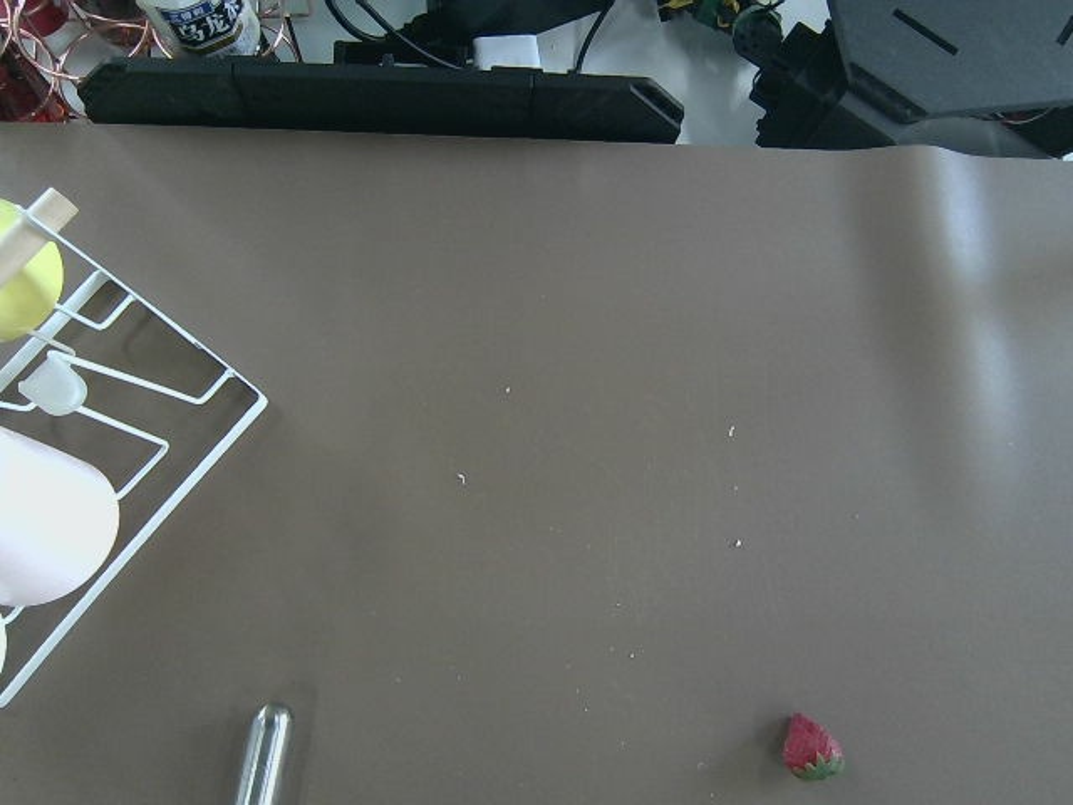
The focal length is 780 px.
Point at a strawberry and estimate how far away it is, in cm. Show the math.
Pixel: (813, 755)
Edges: (790, 770), (828, 732)
Span in pixels = √((828 - 790)² + (770 - 732)²) = 54 px
Real span ≈ 3.1 cm
Depth = focal length × real span / span in pixels = 780 × 3.1 / 54 = 44.8 cm
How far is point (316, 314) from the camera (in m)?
0.495
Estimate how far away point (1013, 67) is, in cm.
55.6
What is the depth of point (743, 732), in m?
0.467
